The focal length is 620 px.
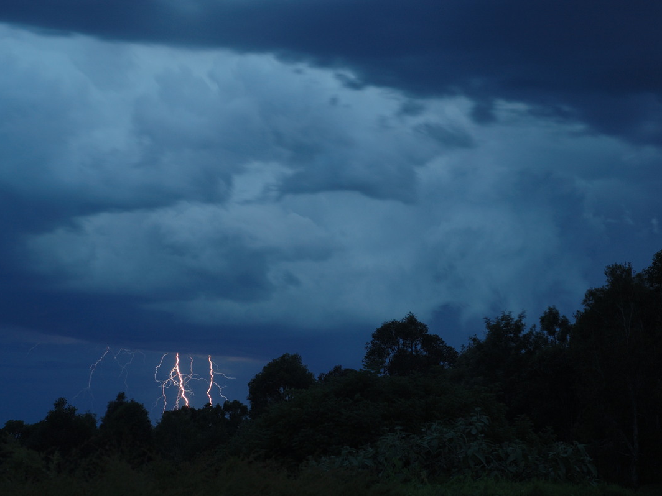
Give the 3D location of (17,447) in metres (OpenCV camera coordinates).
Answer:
(-4.45, 2.83, 8.68)

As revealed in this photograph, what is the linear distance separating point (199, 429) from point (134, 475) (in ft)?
168

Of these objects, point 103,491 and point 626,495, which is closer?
point 103,491

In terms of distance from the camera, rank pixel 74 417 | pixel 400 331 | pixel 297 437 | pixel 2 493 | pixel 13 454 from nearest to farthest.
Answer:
1. pixel 2 493
2. pixel 13 454
3. pixel 297 437
4. pixel 74 417
5. pixel 400 331

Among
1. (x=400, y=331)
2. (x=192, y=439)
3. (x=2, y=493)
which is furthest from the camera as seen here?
(x=400, y=331)

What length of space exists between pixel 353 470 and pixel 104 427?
3142 centimetres

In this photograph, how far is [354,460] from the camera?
12.4 m

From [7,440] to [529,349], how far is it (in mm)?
50007

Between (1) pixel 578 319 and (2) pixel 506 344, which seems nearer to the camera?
(1) pixel 578 319

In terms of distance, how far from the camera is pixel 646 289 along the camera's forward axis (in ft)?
139

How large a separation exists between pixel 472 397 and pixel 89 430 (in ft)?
91.1

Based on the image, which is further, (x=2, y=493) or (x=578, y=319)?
(x=578, y=319)

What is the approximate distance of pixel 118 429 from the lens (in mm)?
35913

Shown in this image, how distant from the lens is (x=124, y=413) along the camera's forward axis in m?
42.8

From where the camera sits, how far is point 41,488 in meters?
7.25

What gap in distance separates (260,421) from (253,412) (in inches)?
1107

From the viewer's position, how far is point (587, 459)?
14038 mm

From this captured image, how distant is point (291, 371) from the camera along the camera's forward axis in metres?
48.9

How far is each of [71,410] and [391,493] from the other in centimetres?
3363

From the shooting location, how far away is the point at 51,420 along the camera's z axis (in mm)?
38016

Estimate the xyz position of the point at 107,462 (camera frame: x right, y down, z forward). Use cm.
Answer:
(-302, 291, 830)

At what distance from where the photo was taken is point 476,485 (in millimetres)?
10865

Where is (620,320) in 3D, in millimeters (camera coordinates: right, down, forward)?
(19289, 4840, 41495)
